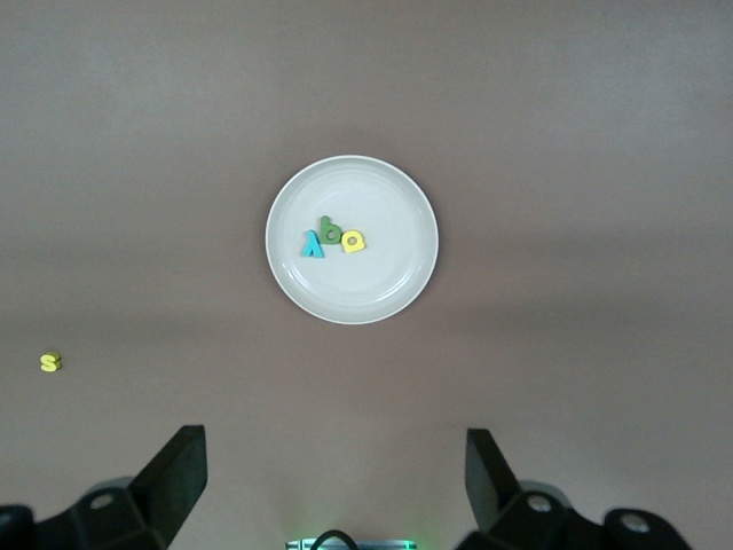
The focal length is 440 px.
Estimate the camera's range to the point at [286, 478]. [m] Answer in JSON. Answer: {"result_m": 0.637}
Give me the depth of the point at [380, 146]. [m] Answer in JSON. Answer: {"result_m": 0.501}
From the point at [289, 414], how far is the point at [30, 164]? [m] Answer in JSON. Answer: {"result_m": 0.438}
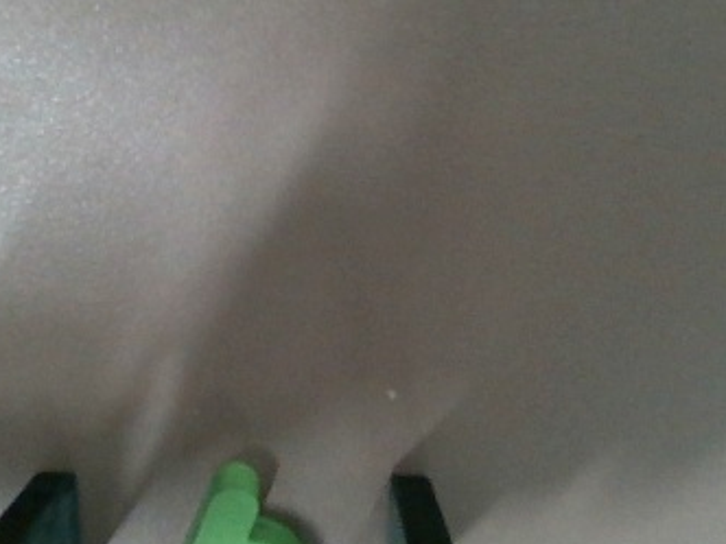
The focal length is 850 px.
Estimate the camera's range to the point at [661, 368]. [m] Answer in JSON. Answer: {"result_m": 0.155}
Give me the depth of the point at [720, 285]. [m] Answer in JSON. Answer: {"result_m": 0.151}
From the point at [589, 217], how far is the point at [654, 129]? [m] Answer in JSON. Answer: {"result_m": 0.018}
